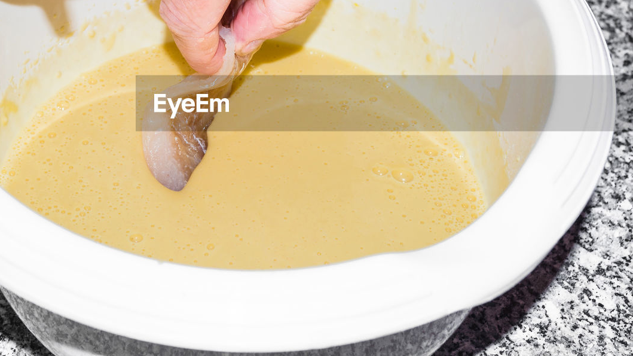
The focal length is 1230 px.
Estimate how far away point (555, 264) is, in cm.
46.8
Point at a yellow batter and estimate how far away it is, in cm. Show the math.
Position in the image: (238, 176)
Edge pixels: (9, 157), (483, 203)
Span in the image = sqrt((483 - 9)^2 + (203 - 157)^2) = 476 px
Real span ≈ 18.3 cm
Distance = focal length * real span / span in the image = 1230 * 18.3 / 476 = 47.3 cm
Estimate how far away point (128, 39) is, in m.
0.523
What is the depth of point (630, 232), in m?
0.479
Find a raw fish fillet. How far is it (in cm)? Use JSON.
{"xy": [192, 127], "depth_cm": 48.1}
